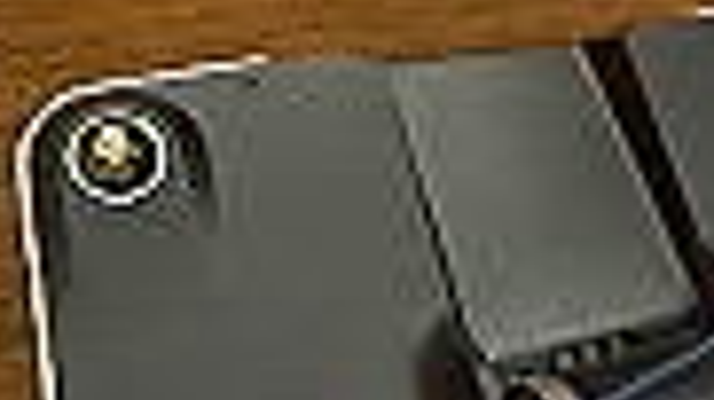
line length the surface at x=427, y=317 to the surface at x=357, y=184 ... 9.7 cm
the surface at x=521, y=254 z-depth ... 48.9 cm
distance camera to the surface at x=35, y=27 ... 64.3 cm
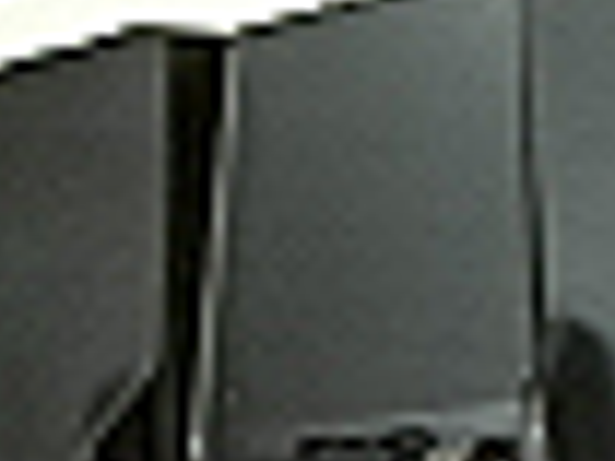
line length the surface at x=183, y=195 to the surface at x=526, y=112 ... 17.9 cm
the surface at x=549, y=277 z-depth ... 43.4 cm
distance camera to the surface at x=526, y=112 ... 49.2 cm
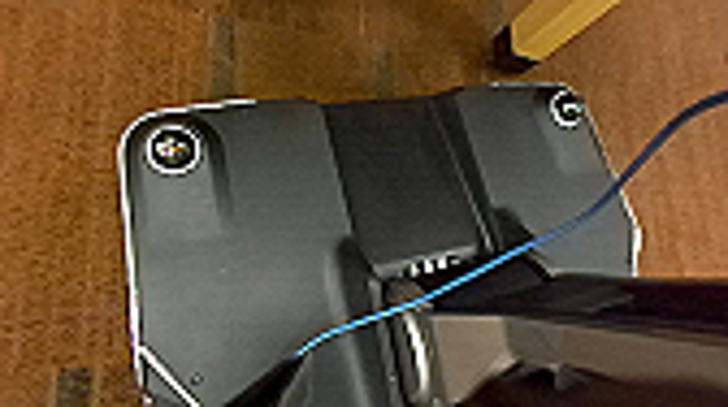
line length the surface at x=357, y=62 to the surface at x=88, y=279 ... 63.1 cm
the surface at x=357, y=62 z-depth ... 83.4 cm
distance camera to the surface at x=49, y=36 ... 66.4 cm
